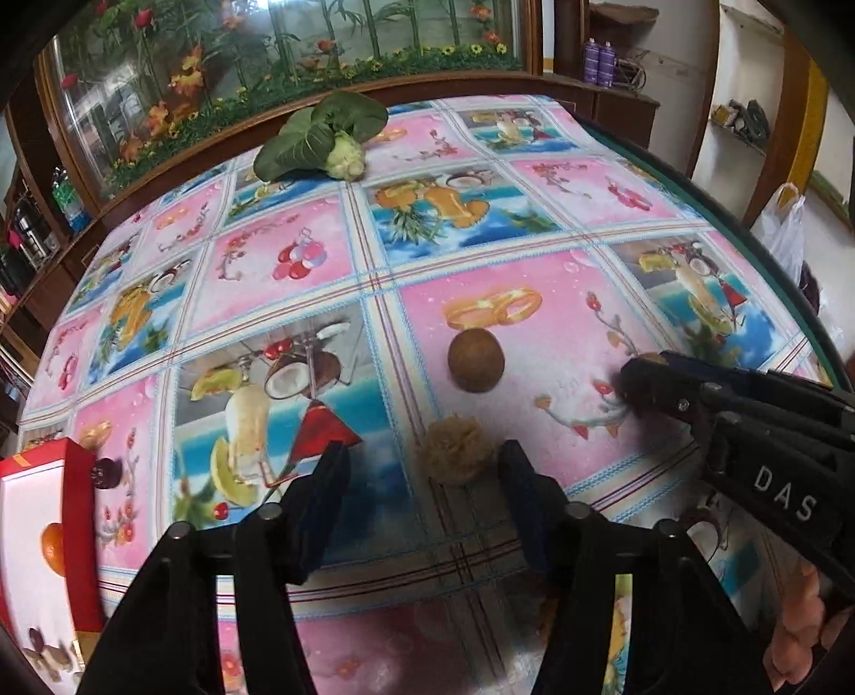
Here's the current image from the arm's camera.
Prompt: How far should the jaws open to grab the fuzzy tan fruit at (456, 450)?
Response: 2.7 cm

Prompt: Report the depth value at the fuzzy tan fruit at (456, 450).
Response: 11.3 cm

